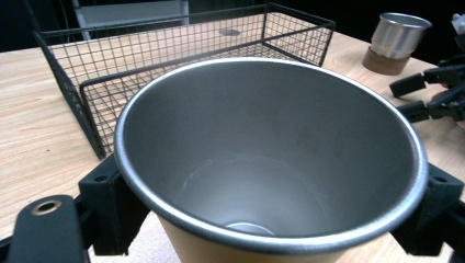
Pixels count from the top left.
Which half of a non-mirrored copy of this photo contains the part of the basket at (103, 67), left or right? left
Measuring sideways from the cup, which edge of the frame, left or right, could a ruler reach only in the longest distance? left
